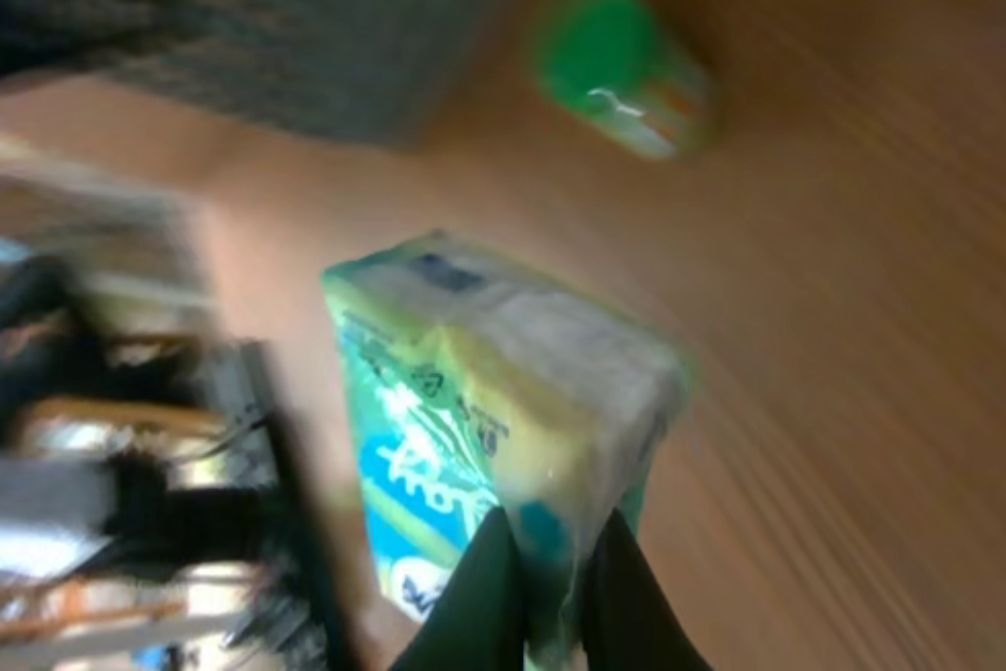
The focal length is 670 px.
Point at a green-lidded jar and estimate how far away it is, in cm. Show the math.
Position in the image: (621, 72)
Edges: (592, 122), (658, 21)
Size in pixels = √((658 − 592)² + (122 − 21)²) = 121 px
Real size ≈ 6.3 cm
Depth = focal length × real size ÷ size in pixels = 670 × 6.3 ÷ 121 = 34.9 cm
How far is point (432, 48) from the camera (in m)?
0.555
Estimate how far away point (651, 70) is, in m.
0.352
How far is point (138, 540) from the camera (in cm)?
44.8
